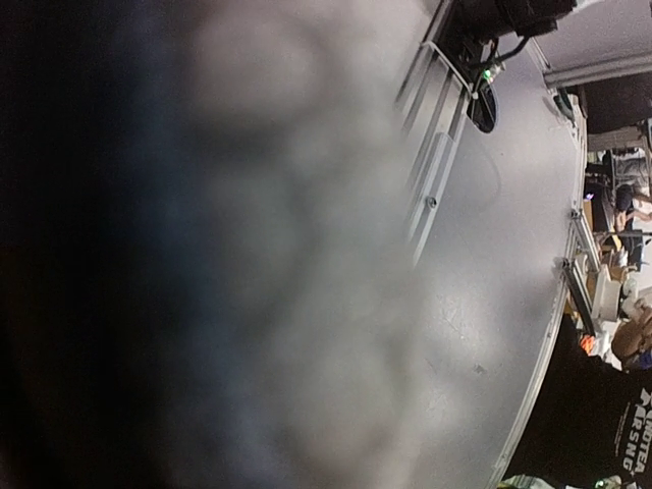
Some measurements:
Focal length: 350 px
extra camera distance the point at column 542, row 472 compared to the point at column 174, row 118: 415mm.
the point at column 200, row 378 camera depth: 226mm.
true distance the point at column 230, row 268 to the point at column 200, row 378: 83mm.
line length the point at column 409, row 121 to the point at column 174, row 118: 222mm.
the point at column 230, row 268 distance from lens: 240mm.
